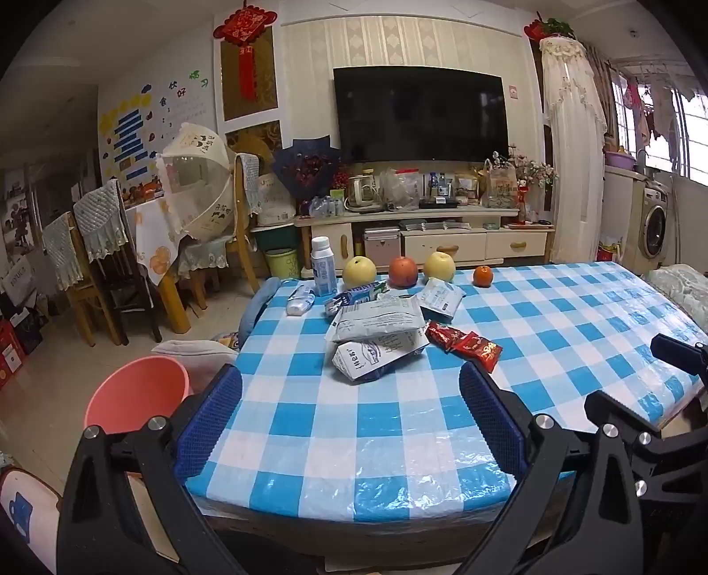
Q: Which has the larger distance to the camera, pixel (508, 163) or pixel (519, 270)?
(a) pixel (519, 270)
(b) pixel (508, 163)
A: (b) pixel (508, 163)
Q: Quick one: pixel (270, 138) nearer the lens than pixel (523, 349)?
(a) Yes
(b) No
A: (b) No
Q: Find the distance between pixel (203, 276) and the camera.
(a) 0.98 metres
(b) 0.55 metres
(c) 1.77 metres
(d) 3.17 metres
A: (c) 1.77 metres
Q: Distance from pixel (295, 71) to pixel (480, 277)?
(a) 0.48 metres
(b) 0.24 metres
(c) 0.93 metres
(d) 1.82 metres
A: (d) 1.82 metres
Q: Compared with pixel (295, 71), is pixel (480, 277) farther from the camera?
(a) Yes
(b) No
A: (b) No
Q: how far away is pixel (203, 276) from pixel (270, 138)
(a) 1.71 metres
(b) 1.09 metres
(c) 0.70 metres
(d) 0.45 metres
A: (b) 1.09 metres
